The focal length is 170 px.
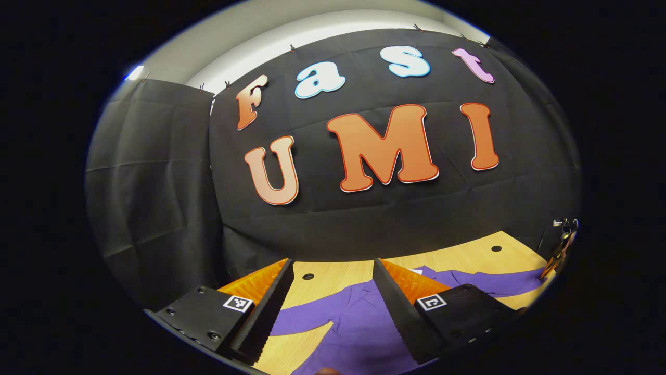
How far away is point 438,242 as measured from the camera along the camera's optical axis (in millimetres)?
605

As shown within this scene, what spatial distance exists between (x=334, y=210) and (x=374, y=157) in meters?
0.298

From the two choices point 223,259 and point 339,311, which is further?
point 223,259

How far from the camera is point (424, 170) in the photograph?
53.5 cm

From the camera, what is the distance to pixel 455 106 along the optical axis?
452mm

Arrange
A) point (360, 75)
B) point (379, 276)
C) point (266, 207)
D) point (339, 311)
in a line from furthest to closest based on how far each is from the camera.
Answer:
1. point (266, 207)
2. point (360, 75)
3. point (339, 311)
4. point (379, 276)

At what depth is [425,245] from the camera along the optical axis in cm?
62.8

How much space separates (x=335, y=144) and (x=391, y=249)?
570 mm

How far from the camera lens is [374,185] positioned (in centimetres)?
62.4

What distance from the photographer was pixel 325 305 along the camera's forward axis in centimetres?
43.9

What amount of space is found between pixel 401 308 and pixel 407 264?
0.667 meters

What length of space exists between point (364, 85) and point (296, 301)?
1.008 meters

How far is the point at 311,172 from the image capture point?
68.6 centimetres

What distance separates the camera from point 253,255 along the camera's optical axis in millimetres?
893

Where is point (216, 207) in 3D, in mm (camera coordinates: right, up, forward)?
(-758, -126, 893)

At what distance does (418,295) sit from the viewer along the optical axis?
76 millimetres

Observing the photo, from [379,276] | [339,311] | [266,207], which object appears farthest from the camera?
[266,207]

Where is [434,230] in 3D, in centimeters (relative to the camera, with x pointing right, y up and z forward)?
(43.0, -19.2, 59.4)

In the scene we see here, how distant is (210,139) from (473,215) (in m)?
1.573

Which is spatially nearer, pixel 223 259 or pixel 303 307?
pixel 303 307

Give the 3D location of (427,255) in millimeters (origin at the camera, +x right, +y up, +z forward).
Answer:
(429, -334, 609)

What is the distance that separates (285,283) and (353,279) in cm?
59.0

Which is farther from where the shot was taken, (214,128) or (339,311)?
(214,128)
